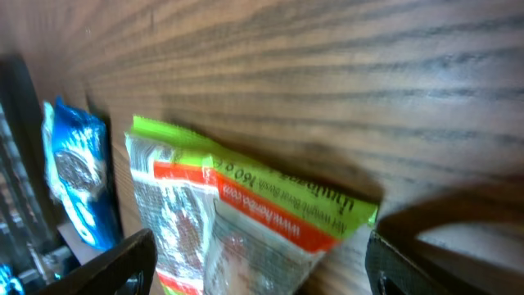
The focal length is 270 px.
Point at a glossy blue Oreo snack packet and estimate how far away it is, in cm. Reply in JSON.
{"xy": [79, 140], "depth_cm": 23.7}
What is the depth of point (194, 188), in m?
0.13
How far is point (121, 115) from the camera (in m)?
0.22
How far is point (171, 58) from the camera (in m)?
0.15
